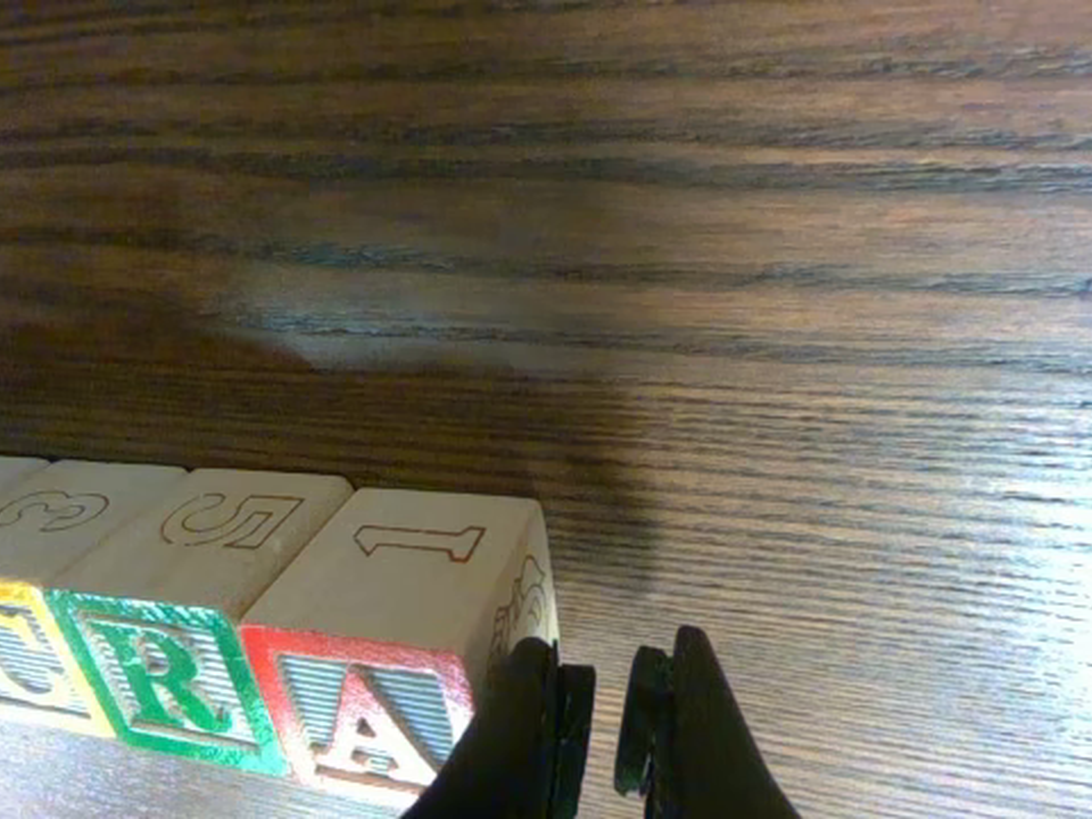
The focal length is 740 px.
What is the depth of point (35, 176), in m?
0.107
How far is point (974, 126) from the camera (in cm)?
7.2
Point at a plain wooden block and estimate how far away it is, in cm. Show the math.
Position in the image: (410, 594)
Endpoints: (288, 753), (512, 499)
Size in the image = √((512 - 288)² + (753 - 499)²) = 339 px
True size ≈ 4.5 cm
Distance = focal length × true size / size in the image = 740 × 4.5 / 339 = 9.8 cm
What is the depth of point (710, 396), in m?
0.093
